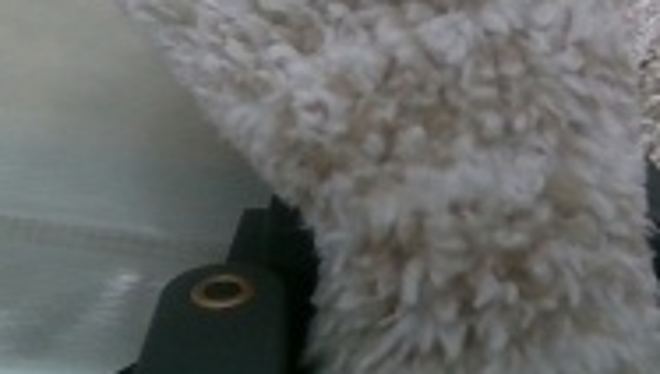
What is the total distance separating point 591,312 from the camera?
6.7 cm

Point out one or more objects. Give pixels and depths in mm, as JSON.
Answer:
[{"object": "fluffy beige cloth", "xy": [474, 114], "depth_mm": 71}]

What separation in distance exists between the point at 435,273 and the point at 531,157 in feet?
0.046

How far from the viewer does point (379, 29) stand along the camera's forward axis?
0.074 meters

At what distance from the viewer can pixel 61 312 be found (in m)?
0.116

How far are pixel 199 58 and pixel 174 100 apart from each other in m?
0.056

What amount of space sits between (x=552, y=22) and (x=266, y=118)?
0.030 m

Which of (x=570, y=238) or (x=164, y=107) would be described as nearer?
(x=570, y=238)

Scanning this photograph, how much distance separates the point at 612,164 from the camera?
0.237 feet

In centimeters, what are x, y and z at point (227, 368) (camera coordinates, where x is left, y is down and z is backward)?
(0.8, 1.5, -6.5)

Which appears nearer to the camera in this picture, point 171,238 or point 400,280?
point 400,280

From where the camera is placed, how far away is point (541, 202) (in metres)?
0.069

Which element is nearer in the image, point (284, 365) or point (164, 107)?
point (284, 365)

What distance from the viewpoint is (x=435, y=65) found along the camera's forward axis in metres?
0.072

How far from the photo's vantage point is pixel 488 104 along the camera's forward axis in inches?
2.80

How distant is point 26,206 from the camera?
0.123m

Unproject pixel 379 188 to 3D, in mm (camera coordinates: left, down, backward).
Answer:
(-5, 0, -70)

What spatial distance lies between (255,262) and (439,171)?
0.078 ft
